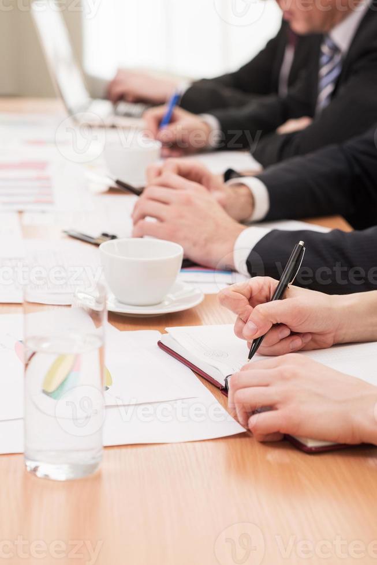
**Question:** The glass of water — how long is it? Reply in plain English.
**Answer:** I'd put the glass of water at 152 mm.

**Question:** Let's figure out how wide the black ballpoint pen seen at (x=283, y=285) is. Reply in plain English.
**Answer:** Best guess: 9 mm.

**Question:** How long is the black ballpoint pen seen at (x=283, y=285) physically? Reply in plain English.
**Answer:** It comes to about 132 mm.

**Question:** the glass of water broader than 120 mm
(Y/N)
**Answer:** N

